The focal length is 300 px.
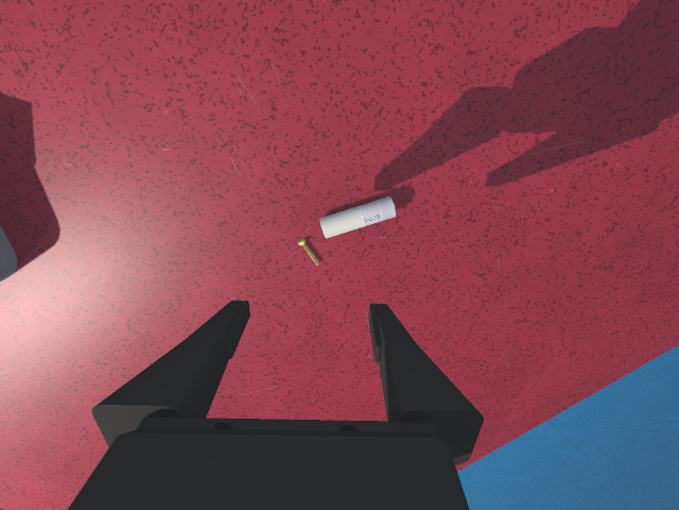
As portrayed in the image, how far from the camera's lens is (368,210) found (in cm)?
19.7

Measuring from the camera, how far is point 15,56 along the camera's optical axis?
0.521ft

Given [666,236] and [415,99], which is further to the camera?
[666,236]

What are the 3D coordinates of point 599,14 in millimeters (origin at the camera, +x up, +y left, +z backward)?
(137, -148, -172)

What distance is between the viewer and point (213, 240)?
0.693 ft

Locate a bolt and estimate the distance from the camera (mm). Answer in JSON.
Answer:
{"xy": [308, 251], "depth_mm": 217}

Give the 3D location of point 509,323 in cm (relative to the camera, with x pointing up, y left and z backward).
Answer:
(-6.1, -15.1, -26.6)

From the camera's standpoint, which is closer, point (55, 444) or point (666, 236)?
point (666, 236)

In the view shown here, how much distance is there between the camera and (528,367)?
292 millimetres

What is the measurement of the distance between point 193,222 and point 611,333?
0.374 meters

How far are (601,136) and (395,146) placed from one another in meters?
0.140

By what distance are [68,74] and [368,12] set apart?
167 mm

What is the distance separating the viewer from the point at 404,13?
0.164m

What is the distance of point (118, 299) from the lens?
0.225 metres

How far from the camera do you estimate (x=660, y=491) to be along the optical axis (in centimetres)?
173.2

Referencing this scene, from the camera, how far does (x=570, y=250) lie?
0.238 m

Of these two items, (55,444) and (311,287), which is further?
(55,444)

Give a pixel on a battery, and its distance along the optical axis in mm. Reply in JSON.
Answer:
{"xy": [358, 217], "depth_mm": 198}

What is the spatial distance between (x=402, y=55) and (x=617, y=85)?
0.140m
